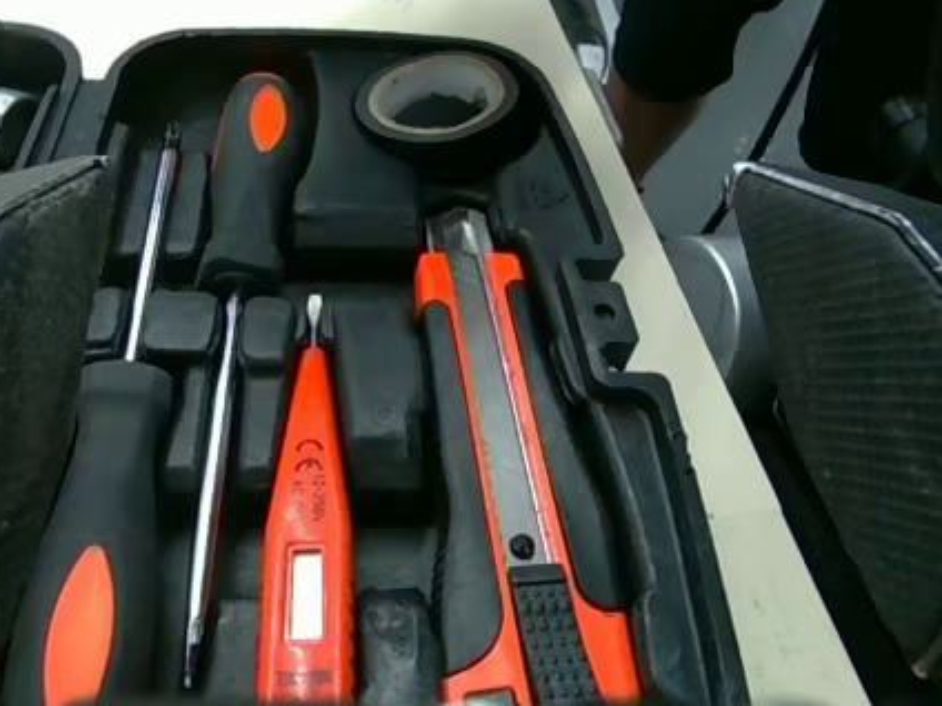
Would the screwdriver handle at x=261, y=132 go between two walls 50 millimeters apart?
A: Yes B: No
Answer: A
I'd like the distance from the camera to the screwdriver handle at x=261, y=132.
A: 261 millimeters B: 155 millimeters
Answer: A
